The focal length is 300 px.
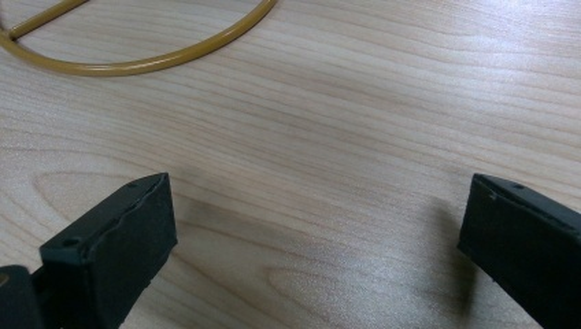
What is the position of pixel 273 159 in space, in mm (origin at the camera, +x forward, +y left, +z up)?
(133, 7, 2)

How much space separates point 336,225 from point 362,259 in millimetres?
16

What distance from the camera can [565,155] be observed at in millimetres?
134

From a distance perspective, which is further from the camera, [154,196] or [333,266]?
[333,266]

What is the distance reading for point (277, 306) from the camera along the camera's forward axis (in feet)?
0.37

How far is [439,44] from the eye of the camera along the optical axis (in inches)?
6.38

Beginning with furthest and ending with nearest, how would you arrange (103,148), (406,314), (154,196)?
(103,148), (406,314), (154,196)

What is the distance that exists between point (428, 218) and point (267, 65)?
4.18 inches

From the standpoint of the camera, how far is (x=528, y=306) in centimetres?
7.1

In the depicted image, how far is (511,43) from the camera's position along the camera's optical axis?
0.16m

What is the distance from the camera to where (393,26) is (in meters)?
0.17

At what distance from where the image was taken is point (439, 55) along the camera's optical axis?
0.520ft

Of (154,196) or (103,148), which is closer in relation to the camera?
(154,196)

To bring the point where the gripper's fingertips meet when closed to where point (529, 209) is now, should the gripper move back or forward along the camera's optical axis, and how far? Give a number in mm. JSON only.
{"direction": "back", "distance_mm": 42}

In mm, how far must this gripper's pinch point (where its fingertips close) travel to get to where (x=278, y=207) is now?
22

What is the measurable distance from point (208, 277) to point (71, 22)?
0.17 metres

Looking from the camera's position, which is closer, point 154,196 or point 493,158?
point 154,196

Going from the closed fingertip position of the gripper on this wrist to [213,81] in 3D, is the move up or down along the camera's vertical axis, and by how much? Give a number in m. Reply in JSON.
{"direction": "up", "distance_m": 0.049}

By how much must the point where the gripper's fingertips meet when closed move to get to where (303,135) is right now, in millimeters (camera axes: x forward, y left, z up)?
(25, 3, 20)

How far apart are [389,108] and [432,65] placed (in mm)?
39

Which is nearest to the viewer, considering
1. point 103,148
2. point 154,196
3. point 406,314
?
point 154,196

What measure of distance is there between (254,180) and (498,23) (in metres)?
0.16

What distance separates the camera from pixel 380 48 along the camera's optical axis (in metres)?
0.16

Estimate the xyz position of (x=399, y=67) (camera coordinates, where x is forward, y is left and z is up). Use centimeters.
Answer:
(15.4, -5.7, 5.0)

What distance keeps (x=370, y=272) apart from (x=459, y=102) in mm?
95

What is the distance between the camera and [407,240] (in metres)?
0.12

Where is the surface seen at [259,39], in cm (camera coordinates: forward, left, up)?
(16.3, 1.7, 6.9)
